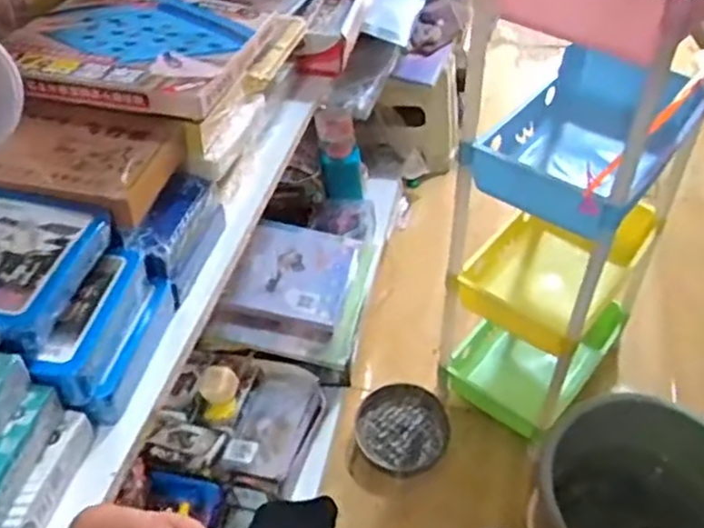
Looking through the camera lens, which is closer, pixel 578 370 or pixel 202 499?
pixel 202 499

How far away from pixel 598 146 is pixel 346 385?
0.498 metres

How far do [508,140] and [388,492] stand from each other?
0.549 meters

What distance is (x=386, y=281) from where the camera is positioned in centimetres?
132.1

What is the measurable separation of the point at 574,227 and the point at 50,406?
1.715ft

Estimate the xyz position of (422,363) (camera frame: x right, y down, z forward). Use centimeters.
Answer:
(12.7, 17.5, 120.6)

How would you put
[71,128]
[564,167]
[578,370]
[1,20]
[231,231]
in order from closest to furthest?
[71,128] < [231,231] < [1,20] < [564,167] < [578,370]

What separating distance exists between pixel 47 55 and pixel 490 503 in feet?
2.736

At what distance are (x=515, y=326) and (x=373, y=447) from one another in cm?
32.9

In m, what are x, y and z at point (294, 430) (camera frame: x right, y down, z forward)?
(-0.077, 0.227, 0.949)

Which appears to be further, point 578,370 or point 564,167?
point 578,370

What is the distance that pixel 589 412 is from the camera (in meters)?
0.876

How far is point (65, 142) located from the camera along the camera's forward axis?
495 mm

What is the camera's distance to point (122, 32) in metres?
0.584

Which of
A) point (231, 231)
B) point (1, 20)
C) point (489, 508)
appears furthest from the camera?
point (489, 508)

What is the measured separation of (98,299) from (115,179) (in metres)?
0.082

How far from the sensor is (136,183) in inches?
18.75

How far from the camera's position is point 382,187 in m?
1.310

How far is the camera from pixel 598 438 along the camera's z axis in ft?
2.882

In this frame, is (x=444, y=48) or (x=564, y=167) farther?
(x=444, y=48)

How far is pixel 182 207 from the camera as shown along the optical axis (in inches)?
21.19

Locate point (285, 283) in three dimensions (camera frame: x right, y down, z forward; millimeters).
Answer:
(-97, 29, 1020)
